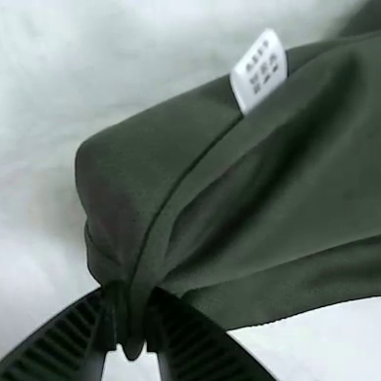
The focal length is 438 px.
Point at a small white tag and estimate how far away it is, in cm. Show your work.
Location: (258, 71)
Endpoints: (234, 92), (283, 47)
Span in the image = sqrt((283 - 234)^2 + (92 - 47)^2) = 67 px
Physical span ≈ 1.9 cm
Distance from the camera = focal length * physical span / span in the image = 438 * 1.9 / 67 = 12.4 cm
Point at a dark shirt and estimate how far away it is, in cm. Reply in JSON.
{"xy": [312, 195], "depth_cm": 15.4}
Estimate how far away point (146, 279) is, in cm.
13.5
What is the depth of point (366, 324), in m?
0.20
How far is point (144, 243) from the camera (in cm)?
13.4
